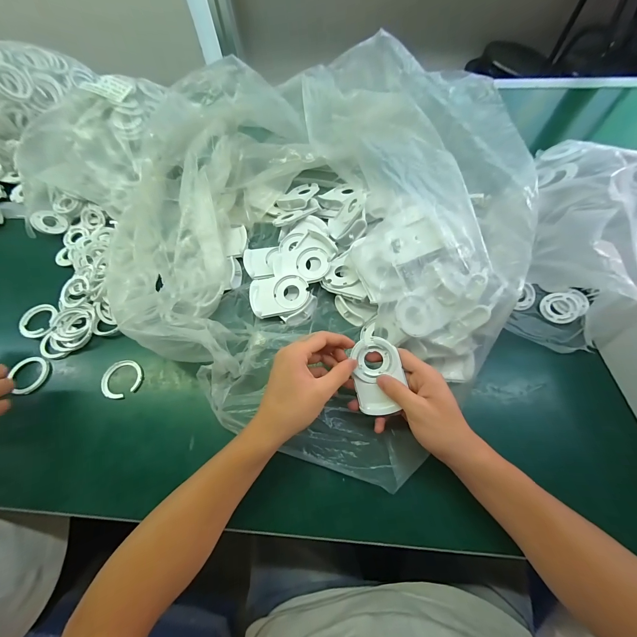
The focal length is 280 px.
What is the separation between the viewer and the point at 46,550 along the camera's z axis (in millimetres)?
392

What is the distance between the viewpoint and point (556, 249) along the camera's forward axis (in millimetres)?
355

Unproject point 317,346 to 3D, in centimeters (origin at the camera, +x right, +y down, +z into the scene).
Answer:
(-0.1, 3.1, 30.6)

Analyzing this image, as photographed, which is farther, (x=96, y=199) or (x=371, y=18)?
(x=371, y=18)

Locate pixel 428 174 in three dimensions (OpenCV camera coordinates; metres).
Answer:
(0.152, -0.199, 0.391)

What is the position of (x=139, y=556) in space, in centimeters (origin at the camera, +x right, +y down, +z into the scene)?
(-15.7, 20.8, 24.7)

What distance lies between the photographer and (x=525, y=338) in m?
0.384

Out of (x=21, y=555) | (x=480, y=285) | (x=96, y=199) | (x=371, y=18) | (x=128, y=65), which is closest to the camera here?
(x=480, y=285)

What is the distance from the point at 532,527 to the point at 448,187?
38.6cm

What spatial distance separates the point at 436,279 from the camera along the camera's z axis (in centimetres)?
34.2

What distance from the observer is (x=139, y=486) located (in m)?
0.341

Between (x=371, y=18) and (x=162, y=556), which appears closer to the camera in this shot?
(x=162, y=556)

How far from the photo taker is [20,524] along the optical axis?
37.0 cm

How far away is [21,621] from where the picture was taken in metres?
0.368

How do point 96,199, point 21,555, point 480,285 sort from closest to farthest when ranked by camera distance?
point 480,285 → point 21,555 → point 96,199

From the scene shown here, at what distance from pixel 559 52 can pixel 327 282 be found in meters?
1.815

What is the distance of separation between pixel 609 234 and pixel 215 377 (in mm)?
519

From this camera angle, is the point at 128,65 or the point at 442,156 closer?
the point at 442,156

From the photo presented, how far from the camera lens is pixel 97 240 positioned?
478mm

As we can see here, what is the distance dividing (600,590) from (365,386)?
9.74 inches

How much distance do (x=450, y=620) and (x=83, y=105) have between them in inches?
37.96

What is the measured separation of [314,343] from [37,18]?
189.6 cm

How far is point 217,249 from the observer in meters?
0.412
